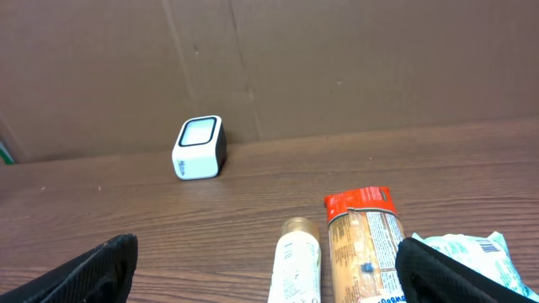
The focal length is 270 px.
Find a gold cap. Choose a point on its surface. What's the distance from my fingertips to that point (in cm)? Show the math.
Where the fingertips would meet: at (266, 250), depth: about 9.5 cm
Gold cap: at (298, 223), depth: about 30.5 cm
Forward = object depth - fingertip depth = 30.5 - 9.5 = 21.0 cm
Right of the fingertips: about 3.5 cm
Down from the fingertips: about 4.7 cm
Total distance = sqrt(forward^2 + right^2 + down^2) = sqrt(21.0^2 + 3.5^2 + 4.7^2) = 21.8 cm
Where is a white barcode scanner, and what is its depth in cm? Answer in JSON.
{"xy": [199, 151], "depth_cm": 52.4}
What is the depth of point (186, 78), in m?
0.635
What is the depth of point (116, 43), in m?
0.629
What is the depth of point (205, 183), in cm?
52.4
